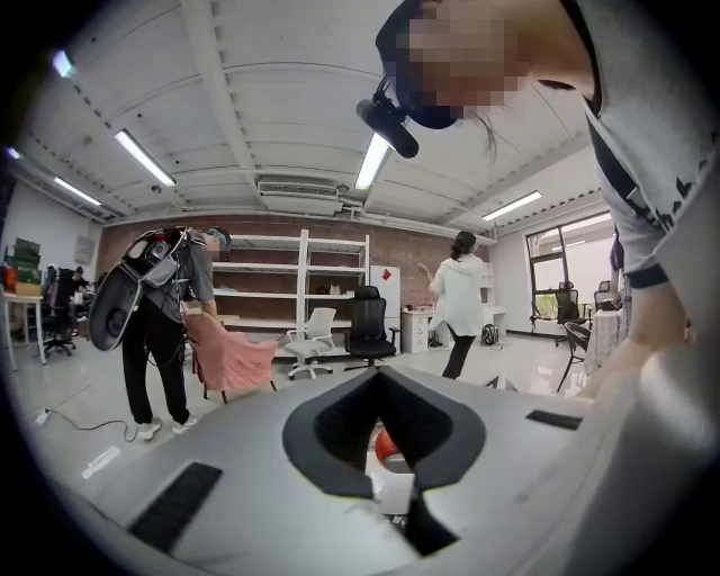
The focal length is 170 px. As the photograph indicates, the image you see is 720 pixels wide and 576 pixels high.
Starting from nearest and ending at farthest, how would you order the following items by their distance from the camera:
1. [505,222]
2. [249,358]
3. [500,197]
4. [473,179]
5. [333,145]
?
[249,358]
[333,145]
[473,179]
[500,197]
[505,222]

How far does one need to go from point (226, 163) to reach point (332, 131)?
1600 mm

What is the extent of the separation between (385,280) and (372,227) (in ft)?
4.156

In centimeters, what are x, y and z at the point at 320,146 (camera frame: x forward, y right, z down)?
(174.0, -59.6, -170.6)

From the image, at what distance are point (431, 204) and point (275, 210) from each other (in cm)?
293.5

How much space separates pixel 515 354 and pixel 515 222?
325.7 cm

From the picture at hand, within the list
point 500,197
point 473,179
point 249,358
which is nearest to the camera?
point 249,358

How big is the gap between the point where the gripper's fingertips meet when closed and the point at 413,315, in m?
2.747

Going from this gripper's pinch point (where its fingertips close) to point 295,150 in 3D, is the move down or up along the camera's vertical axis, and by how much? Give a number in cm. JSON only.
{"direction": "up", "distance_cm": 176.0}

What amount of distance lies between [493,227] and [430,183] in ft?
8.545

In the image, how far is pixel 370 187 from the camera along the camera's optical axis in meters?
2.553

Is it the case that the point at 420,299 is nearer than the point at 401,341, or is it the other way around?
the point at 401,341

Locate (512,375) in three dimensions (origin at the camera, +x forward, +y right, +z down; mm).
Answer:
(1650, 1831, 1153)

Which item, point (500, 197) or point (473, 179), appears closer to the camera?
point (473, 179)

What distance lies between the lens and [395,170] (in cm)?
221.4

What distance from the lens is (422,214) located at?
3.518 metres

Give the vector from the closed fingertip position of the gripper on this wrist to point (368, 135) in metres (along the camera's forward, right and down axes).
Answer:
(1.502, -0.008, -1.780)

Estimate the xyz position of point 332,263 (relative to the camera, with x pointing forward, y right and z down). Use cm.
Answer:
(301.7, -64.2, -37.8)

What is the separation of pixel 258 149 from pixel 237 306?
2.335 metres

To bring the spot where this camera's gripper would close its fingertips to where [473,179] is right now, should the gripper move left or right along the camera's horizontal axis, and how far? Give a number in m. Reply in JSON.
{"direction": "right", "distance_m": 1.653}

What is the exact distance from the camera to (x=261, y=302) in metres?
2.525

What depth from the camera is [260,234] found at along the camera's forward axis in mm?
2709

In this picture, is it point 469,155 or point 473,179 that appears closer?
point 469,155

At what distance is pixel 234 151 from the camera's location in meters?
1.373

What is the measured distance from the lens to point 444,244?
3773 mm

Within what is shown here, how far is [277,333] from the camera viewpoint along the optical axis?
2.546m

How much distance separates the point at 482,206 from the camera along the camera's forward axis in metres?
2.916
